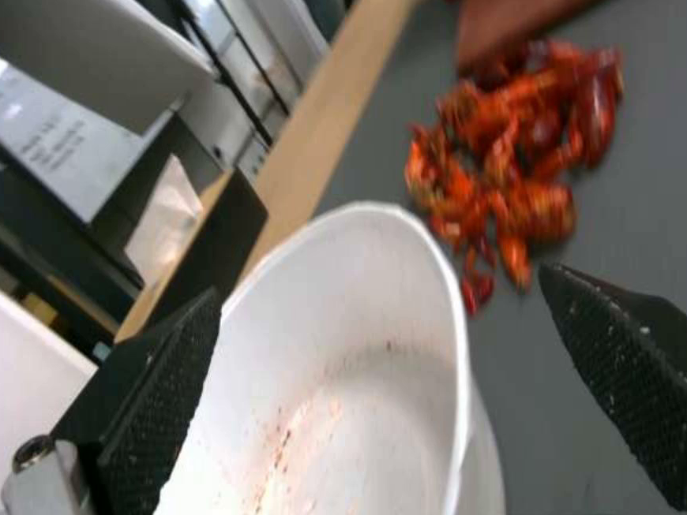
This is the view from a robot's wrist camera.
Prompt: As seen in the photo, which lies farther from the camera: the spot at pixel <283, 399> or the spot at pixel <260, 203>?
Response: the spot at pixel <260, 203>

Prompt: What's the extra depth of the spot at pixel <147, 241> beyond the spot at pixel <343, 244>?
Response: roughly 24.6 cm

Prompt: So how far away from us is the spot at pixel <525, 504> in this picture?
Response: roughly 19.9 cm

